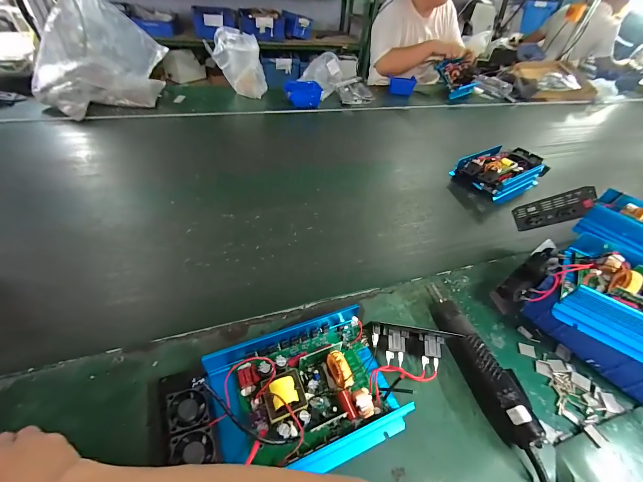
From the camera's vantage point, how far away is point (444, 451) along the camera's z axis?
13.71 inches

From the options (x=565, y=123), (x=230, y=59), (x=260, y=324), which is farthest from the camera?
(x=565, y=123)

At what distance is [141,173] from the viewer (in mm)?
1110

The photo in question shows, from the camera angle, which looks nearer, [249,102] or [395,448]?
[395,448]

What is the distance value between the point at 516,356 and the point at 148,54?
3.947ft

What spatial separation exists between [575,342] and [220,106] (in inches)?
48.27

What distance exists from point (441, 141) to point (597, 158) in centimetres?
153.0

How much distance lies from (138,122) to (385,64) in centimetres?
105.2

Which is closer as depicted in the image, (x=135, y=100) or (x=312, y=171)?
(x=312, y=171)

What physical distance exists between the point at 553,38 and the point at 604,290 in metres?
2.112

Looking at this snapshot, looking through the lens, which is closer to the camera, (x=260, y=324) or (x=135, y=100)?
(x=260, y=324)

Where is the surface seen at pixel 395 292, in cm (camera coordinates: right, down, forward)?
(13.2, 9.3, 50.5)

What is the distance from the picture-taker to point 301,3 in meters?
2.226

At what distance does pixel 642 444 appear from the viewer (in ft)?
1.216

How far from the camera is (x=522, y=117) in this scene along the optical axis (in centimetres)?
129.1

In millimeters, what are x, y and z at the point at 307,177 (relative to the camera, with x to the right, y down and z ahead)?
(-37, -167, 750)

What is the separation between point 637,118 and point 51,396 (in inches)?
111.72

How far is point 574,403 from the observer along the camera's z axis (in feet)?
1.324

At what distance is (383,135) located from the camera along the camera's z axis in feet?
4.102

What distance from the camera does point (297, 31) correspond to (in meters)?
2.332

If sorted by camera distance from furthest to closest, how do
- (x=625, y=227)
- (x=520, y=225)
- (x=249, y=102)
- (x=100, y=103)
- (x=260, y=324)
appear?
(x=249, y=102), (x=100, y=103), (x=520, y=225), (x=625, y=227), (x=260, y=324)

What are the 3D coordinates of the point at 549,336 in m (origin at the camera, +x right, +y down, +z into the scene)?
(0.380, 0.160, 0.470)

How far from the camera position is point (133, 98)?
859mm
